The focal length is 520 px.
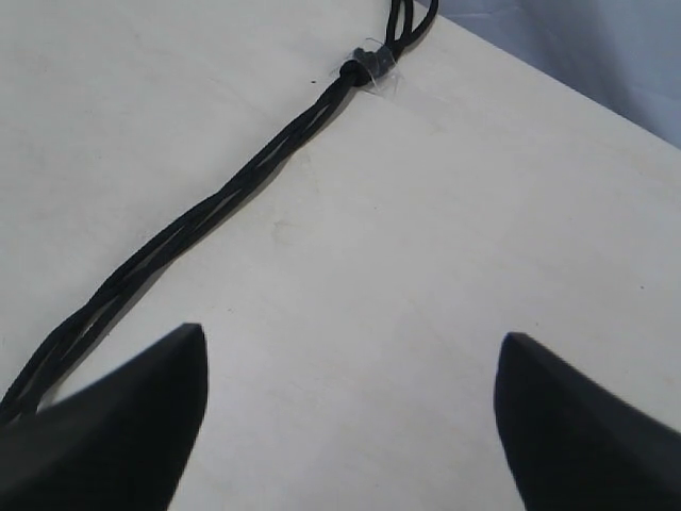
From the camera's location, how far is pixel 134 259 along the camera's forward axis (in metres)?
0.338

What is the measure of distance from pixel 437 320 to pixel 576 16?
560 millimetres

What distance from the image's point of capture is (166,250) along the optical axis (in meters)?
0.345

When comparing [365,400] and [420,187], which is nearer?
[365,400]

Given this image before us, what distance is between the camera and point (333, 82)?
429 millimetres

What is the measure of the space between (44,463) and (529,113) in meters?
0.465

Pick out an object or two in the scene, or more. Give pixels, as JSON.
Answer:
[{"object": "twisted cord", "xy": [213, 213]}]

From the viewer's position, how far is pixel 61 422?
0.075m

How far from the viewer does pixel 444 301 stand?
360 millimetres

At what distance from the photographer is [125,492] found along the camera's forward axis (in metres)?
0.080

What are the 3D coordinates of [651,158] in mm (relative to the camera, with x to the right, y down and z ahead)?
(268, -66, 454)

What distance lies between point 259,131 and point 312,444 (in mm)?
231

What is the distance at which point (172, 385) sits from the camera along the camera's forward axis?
0.323ft

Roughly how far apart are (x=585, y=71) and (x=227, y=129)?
0.575m

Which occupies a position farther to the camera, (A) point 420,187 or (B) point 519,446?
(A) point 420,187

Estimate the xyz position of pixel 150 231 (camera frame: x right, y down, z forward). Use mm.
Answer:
(-127, -2, 354)

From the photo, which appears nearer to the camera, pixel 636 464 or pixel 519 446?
pixel 636 464

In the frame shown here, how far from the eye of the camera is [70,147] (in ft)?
1.238
